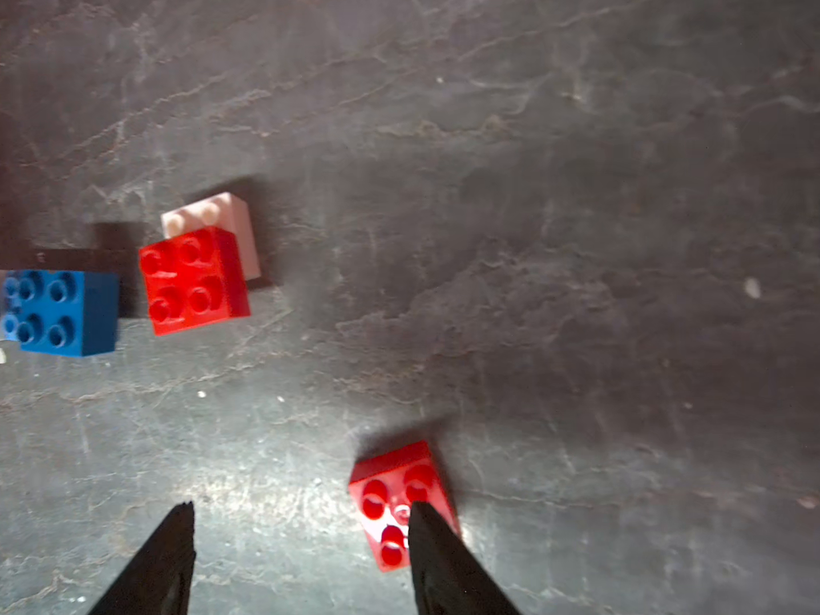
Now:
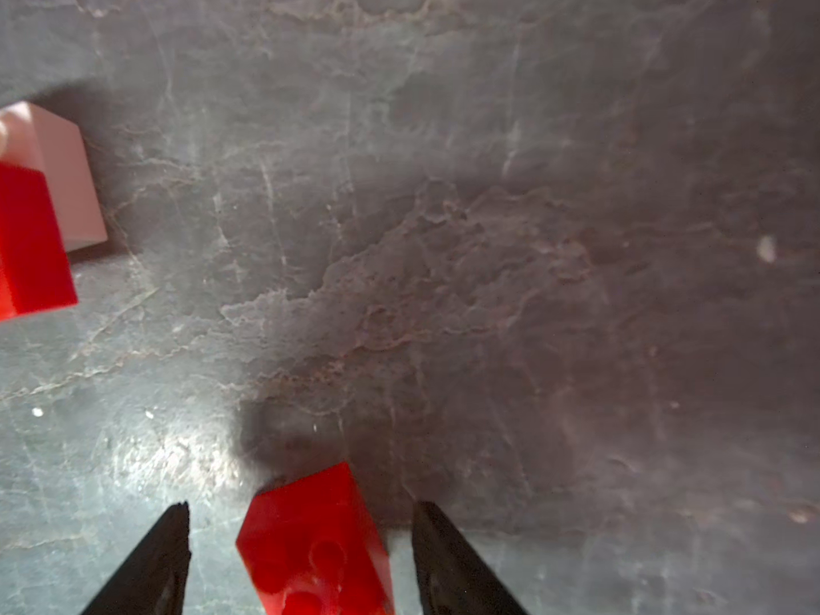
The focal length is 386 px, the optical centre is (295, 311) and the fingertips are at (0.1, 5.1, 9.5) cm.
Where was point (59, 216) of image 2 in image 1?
[241, 261]
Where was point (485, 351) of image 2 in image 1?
[532, 360]
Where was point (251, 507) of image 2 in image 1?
[354, 469]
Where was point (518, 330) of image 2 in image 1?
[557, 344]
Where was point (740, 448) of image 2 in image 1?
[748, 443]
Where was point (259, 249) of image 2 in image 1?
[365, 284]
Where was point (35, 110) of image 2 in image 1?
[231, 196]
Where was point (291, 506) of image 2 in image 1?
[384, 469]
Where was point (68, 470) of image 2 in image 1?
[219, 438]
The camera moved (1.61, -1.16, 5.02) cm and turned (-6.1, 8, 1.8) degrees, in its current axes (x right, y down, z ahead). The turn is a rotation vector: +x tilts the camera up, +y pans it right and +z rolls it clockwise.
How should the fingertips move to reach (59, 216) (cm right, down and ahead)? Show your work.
Match in image 1: (241, 261)
Lens distortion: small
Without the rotation = (241, 261) rotated by (6.1, -8, -1.8) degrees = (181, 219)
Parallax in x = 181 − 59 = 122 px
Pixels from centre = 181 − 295 = -114 px
Depth = (focal length × move right − pixels from centre × move ahead) / parallax = (386 × 1.61 − (-114) × 5.02) / 122 = (621.46 − (-572.28)) / 122 = 1193.74 / 122 = 9.8 cm
Right of the camera ≈ -6.0 cm
Down from the camera ≈ -2.2 cm
From the fingertips = (right, down, depth) − fingertips = (-6.0, -2.2, 9.8) − (0.1, 5.1, 9.5) = (-6.1, -7.3, 0.3) cm
Would the fingertips close on that exact spot? no
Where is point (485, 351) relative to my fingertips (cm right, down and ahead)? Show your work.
Match in image 1: (532, 360)
Lens distortion: small
Without the rotation = (532, 360) rotated by (6.1, -8, -1.8) degrees = (463, 311)
Parallax in y = 311 − 351 = -40 px
Pixels from centre = 311 − 311 = 0 px
Depth = (focal length × move down − pixels from centre × move ahead) / parallax = (386 × (-1.16) − 0 × 5.02) / (-40) = (-447.76 − 0) / (-40) = -447.76 / (-40) = 11.2 cm
Right of the camera = (x − centre x) × depth / focal length = (485 − 295) × 11.2 / 386 = 5.5 cm
Down from the camera = (y − centre y) × depth / focal length = (351 − 311) × 11.2 / 386 = 1.2 cm
From the fingertips = (right, down, depth) − fingertips = (5.5, 1.2, 11.2) − (0.1, 5.1, 9.5) = (5.4, -3.9, 1.7) cm
Would the fingertips close on that exact spot? no
